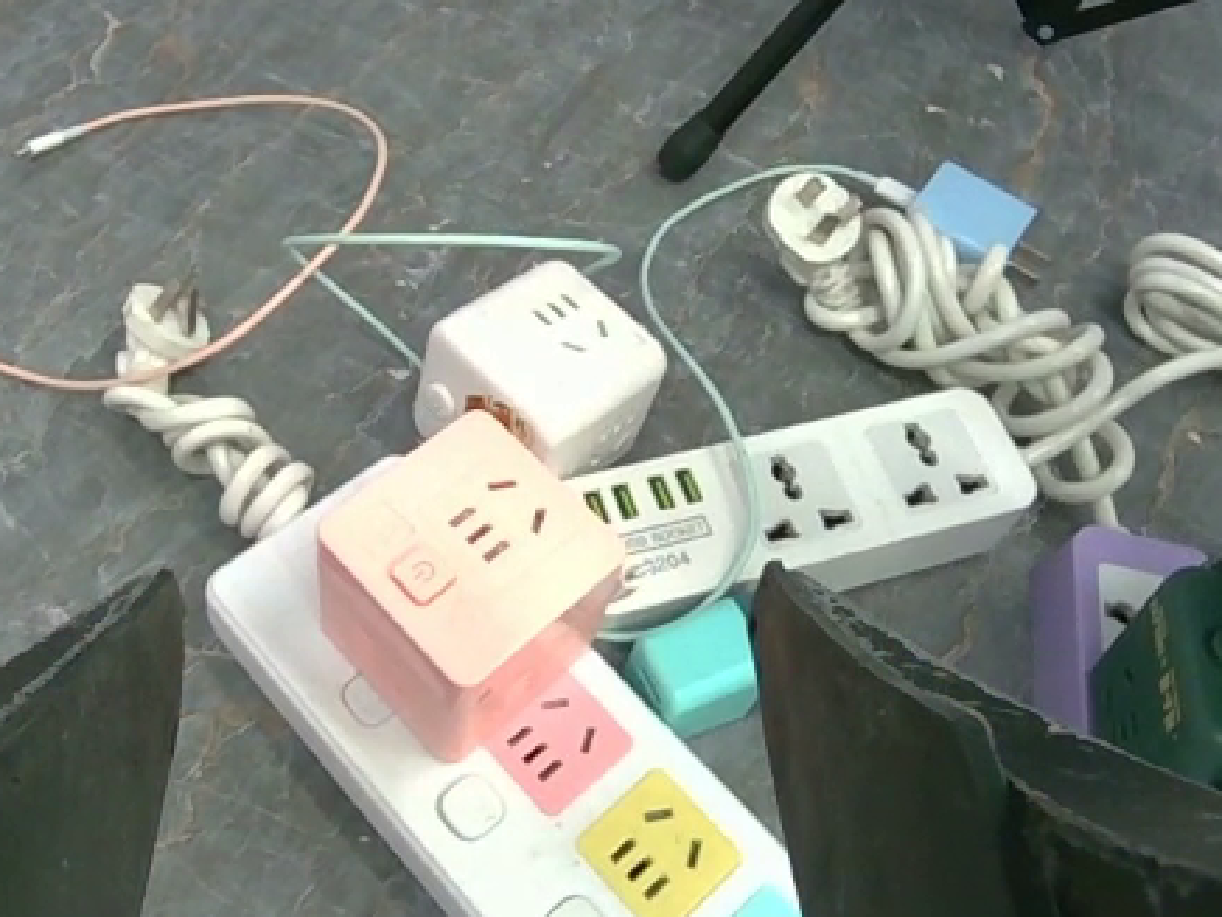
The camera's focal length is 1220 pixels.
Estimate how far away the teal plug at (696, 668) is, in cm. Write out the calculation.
Actual size: about 3.5 cm
Edges: (675, 623), (724, 725)
Size in the image = sqrt((724 - 675)^2 + (725 - 623)^2) = 113 px
Distance from the camera = focal length * actual size / size in the image = 1220 * 3.5 / 113 = 37.8 cm
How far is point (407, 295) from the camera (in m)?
0.46
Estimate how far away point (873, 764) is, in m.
0.10
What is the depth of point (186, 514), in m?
0.40
